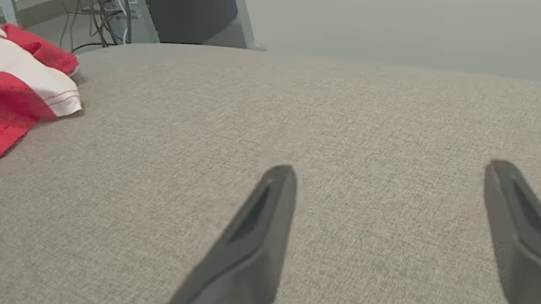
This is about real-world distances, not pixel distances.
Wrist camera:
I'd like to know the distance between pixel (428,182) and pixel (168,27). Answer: 149.4 centimeters
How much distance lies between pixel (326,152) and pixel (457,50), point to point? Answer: 46.5 centimeters
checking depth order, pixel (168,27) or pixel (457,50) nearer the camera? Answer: pixel (457,50)
